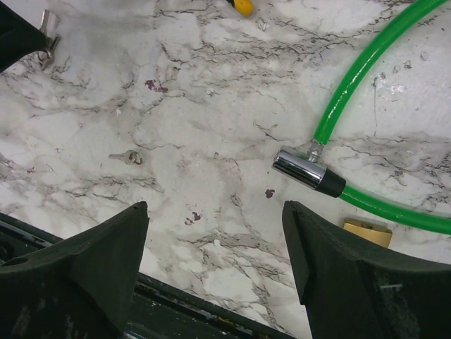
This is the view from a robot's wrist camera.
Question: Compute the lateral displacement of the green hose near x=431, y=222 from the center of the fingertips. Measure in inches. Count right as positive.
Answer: 6.4

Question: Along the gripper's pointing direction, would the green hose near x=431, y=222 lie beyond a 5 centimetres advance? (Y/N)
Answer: N

